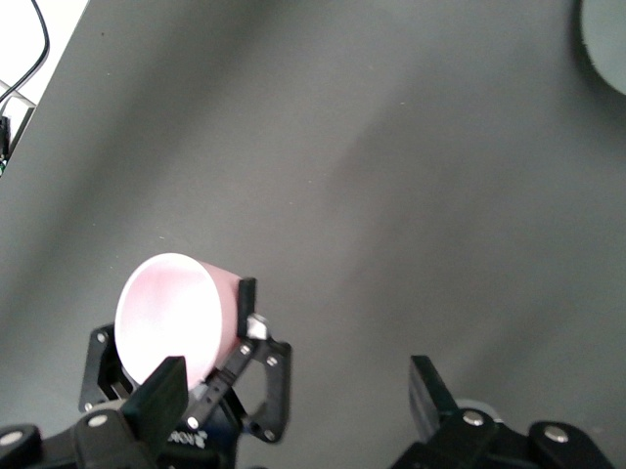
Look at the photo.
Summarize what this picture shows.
A wrist camera view of a grey surface with a pink cup held in a black gripper at the lower left.

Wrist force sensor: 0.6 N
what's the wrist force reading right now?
The wrist force sensor reads 0.6 N.

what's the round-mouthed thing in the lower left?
A pink cup

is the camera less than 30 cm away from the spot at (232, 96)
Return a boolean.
False

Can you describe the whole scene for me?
A pink cup is held by a black gripper at the lower left, above a plain grey surface. Black gripper parts also show at the bottom right, and a pale rounded object is cut off at the top right corner. A dark cable runs over a bright white area at the top left.

